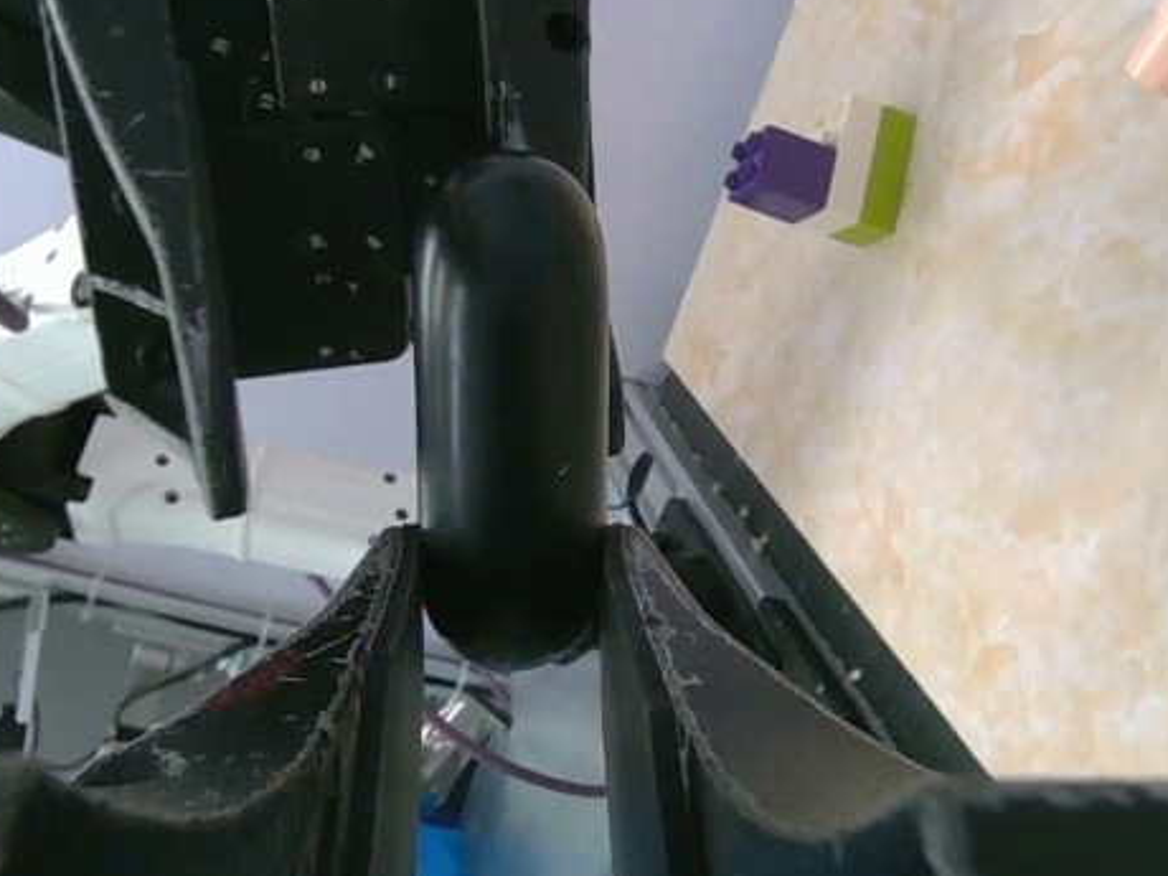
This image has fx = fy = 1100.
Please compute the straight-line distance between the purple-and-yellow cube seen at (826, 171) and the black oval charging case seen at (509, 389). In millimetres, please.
Approximately 447 mm.

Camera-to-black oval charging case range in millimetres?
Approximately 127 mm.

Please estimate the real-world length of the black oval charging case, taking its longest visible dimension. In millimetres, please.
Approximately 62 mm.

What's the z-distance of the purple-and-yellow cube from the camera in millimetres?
Approximately 537 mm.

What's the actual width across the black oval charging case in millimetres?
Approximately 23 mm.

